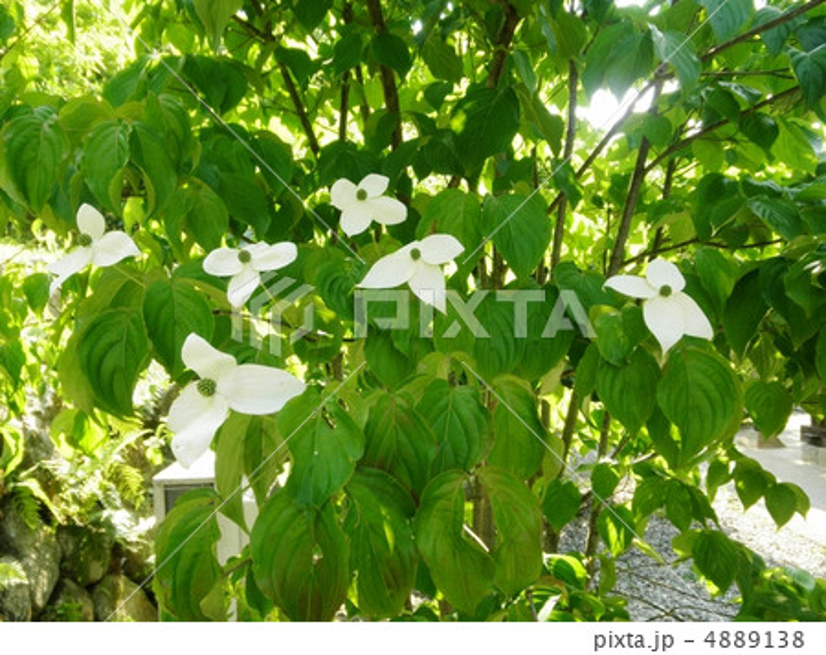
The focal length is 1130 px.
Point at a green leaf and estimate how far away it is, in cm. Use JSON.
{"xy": [380, 542], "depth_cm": 72.8}
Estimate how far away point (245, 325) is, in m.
0.867
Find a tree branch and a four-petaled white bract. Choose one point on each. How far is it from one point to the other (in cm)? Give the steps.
Tree branch: pixel (566, 158), depth ≈ 107.8 cm
Four-petaled white bract: pixel (223, 397), depth ≈ 70.5 cm
Offset across the image ≈ 33.4 cm
Depth offset = 107.8 − 70.5 = 37.3 cm
Distance = √(offset across the image² + depth offset²) = √(33.4² + 37.3²) = 50.1 cm
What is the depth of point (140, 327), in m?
0.768
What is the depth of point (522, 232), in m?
0.833
